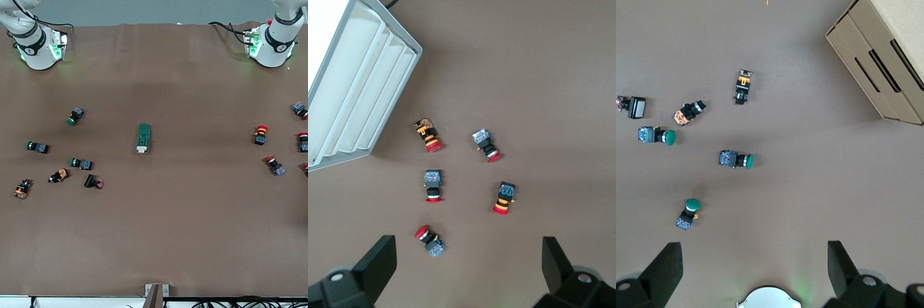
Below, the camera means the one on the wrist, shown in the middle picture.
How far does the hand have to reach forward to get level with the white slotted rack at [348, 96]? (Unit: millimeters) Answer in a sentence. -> In the gripper's forward direction, the gap from the tips to the white slotted rack at [348, 96] measures 241 millimetres.
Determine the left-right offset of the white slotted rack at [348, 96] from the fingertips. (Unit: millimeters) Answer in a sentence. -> Seen from the wrist camera, the white slotted rack at [348, 96] is offset from the fingertips by 207 millimetres left.
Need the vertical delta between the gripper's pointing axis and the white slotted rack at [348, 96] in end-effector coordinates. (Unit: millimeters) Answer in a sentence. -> In the tool frame, the up-or-down offset from the tool line to the white slotted rack at [348, 96] is 137 millimetres up.
